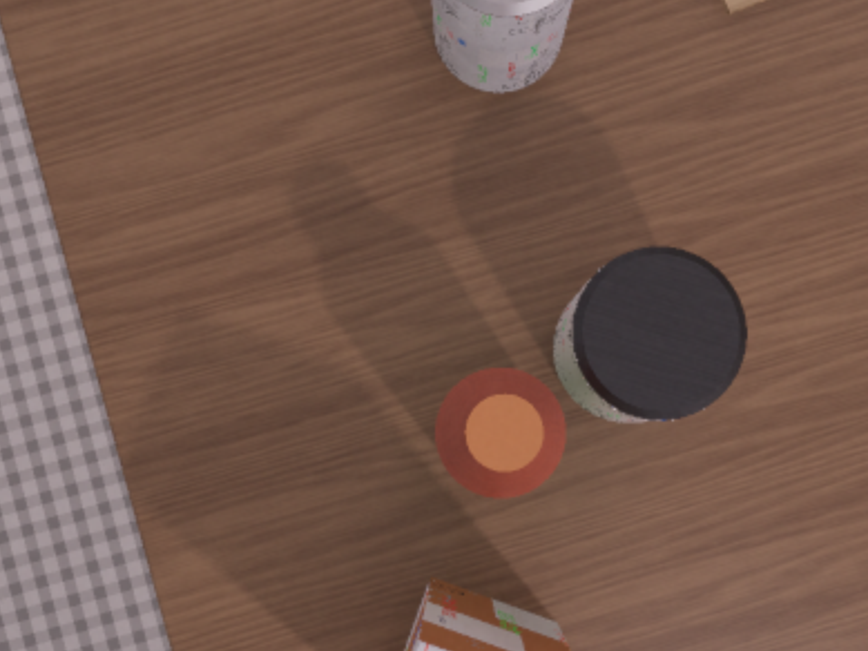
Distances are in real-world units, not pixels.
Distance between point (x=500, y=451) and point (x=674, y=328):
3.9 in
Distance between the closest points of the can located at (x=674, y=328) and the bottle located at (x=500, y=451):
0.6 in
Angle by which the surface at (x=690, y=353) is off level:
0 degrees
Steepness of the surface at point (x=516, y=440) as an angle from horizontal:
0 degrees
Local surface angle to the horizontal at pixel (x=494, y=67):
90 degrees
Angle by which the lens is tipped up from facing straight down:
5 degrees
